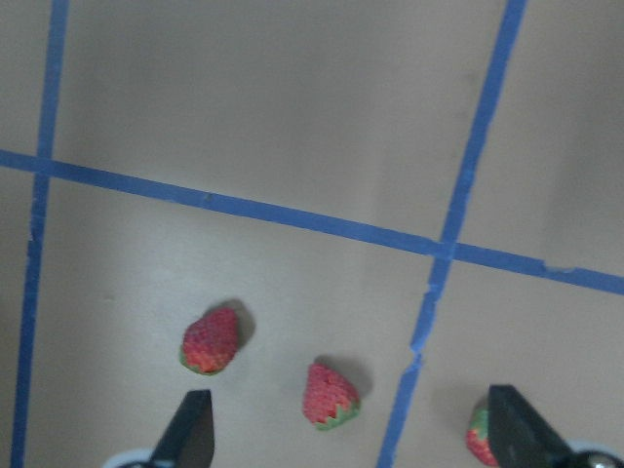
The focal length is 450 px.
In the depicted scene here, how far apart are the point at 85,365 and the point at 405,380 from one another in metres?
0.199

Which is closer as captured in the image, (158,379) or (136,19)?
(136,19)

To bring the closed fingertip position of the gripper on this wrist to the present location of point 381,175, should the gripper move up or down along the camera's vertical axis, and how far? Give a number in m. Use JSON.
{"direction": "up", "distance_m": 0.090}

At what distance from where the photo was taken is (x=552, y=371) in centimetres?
25.8

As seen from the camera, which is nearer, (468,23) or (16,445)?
(468,23)

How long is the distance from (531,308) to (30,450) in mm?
332

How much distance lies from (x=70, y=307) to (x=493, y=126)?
0.268m

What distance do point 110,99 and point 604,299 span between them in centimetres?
29.6

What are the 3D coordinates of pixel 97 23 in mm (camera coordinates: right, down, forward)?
(-119, -116, 248)

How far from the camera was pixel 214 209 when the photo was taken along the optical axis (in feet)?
0.851

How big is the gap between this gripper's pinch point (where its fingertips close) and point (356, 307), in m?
0.104

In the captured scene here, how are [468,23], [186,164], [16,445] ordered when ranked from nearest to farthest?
[468,23] < [186,164] < [16,445]

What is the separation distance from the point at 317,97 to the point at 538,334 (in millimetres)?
181

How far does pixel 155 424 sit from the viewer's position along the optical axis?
11.34 inches

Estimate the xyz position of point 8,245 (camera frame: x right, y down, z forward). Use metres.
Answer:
(-0.186, 0.006, 0.275)

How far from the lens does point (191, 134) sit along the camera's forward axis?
0.830ft

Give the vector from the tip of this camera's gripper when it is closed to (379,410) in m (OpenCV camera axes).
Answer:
(0.028, 0.048, 0.112)

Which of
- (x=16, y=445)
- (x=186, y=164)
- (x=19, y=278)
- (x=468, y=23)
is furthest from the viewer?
(x=16, y=445)

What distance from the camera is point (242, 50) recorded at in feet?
0.796

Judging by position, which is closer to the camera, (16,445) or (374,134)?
(374,134)

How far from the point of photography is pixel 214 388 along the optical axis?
28.0cm

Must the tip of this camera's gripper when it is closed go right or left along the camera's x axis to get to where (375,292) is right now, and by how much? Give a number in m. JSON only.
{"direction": "right", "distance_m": 0.024}

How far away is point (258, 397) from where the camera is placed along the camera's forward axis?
0.913 ft

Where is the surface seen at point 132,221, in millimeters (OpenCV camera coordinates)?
(-106, -8, 265)

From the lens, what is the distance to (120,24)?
0.246 meters

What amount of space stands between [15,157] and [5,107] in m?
0.029

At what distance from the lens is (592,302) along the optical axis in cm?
24.9
